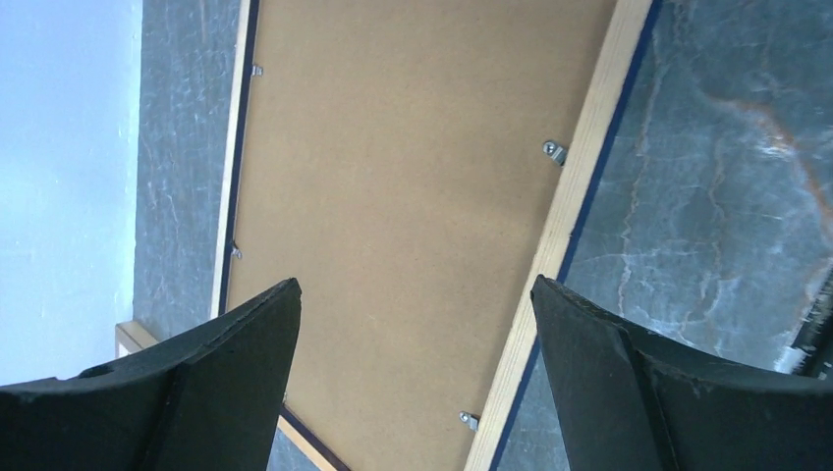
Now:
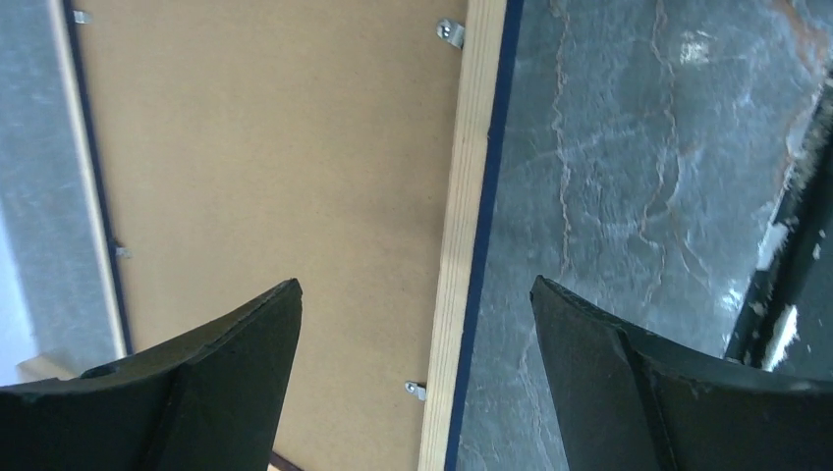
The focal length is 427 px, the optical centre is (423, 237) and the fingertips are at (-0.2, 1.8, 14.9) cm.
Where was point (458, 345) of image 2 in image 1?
[514, 389]
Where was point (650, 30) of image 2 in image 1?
[710, 183]
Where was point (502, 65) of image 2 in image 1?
[591, 184]
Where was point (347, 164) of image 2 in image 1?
[449, 228]
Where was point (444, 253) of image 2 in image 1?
[517, 316]
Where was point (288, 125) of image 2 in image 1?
[407, 187]
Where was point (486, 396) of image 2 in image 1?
[527, 438]
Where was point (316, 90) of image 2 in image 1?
[436, 167]
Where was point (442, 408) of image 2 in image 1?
[491, 437]
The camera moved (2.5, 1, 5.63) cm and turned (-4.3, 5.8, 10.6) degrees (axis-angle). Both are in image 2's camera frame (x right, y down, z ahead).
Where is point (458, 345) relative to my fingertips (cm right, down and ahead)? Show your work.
Match in image 1: (514, 389)
Lens distortion: small
Corrected for the turn = (514, 389) rotated by (4.3, -5.8, -10.6) degrees = (491, 337)
Shift in x = 491 - 458 = 33 px
Pixels from centre = 491 - 423 = 68 px
Depth = (focal length × move right - pixels from centre × move ahead) / shift = (427 × 2.5 - 68 × 5.63) / 33 = (1067.5 - 382.84) / 33 = 684.66 / 33 = 20.7 cm
Right of the camera = (x - centre x) × depth / focal length = (458 - 423) × 20.7 / 427 = 1.7 cm
Down from the camera = (y - centre y) × depth / focal length = (345 - 237) × 20.7 / 427 = 5.2 cm
From the fingertips = (right, down, depth) - fingertips = (1.7, 5.2, 20.7) - (-0.2, 1.8, 14.9) = (1.9, 3.4, 5.8) cm
Would closing now pinch that exact spot? no
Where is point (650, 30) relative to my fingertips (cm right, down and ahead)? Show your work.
Match in image 1: (710, 183)
Lens distortion: small
Corrected for the turn = (710, 183) rotated by (4.3, -5.8, -10.6) degrees = (639, 108)
Shift in y = 108 - 30 = 78 px
Pixels from centre = 108 - 237 = -129 px
Depth = (focal length × move down - pixels from centre × move ahead) / shift = (427 × 1 - (-129) × 5.63) / 78 = (427 - (-726.27)) / 78 = 1153.27 / 78 = 14.8 cm
Right of the camera = (x - centre x) × depth / focal length = (650 - 423) × 14.8 / 427 = 7.9 cm
Down from the camera = (y - centre y) × depth / focal length = (30 - 237) × 14.8 / 427 = -7.2 cm
From the fingertips = (right, down, depth) - fingertips = (7.9, -7.2, 14.8) - (-0.2, 1.8, 14.9) = (8.1, -9.0, -0.1) cm
Would closing now pinch that exact spot? no
